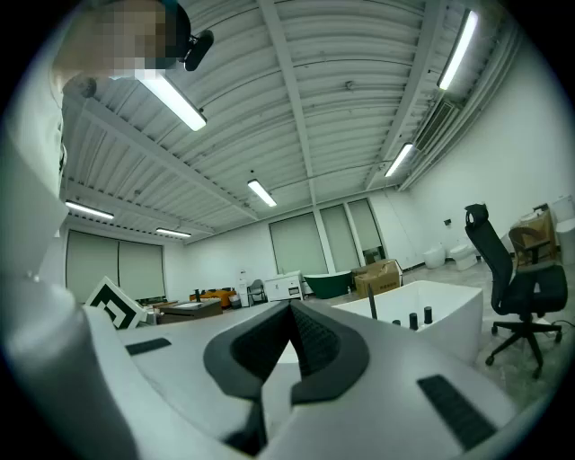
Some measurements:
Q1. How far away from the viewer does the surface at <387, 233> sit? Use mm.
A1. Approx. 3584 mm

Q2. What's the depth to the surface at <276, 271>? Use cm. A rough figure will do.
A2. Approx. 408 cm

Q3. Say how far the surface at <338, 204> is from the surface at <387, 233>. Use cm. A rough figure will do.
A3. Approx. 178 cm

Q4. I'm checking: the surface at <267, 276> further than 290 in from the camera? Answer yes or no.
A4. No

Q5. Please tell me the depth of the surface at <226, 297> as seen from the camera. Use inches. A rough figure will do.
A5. Approx. 148 in

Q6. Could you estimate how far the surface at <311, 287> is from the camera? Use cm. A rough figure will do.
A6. Approx. 344 cm

